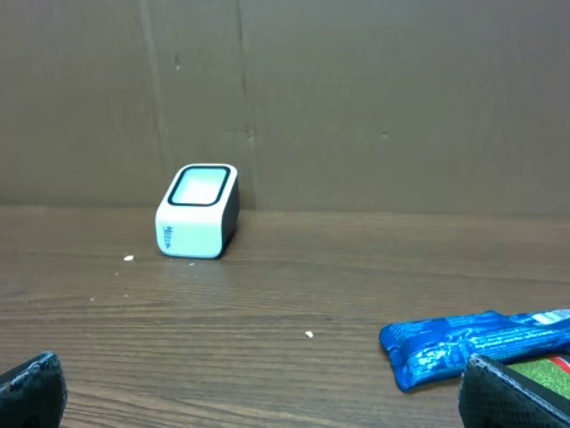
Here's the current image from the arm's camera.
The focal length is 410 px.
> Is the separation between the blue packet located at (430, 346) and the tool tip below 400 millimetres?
Yes.
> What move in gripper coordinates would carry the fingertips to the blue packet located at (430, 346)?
133 millimetres right; 148 millimetres down; 180 millimetres forward.
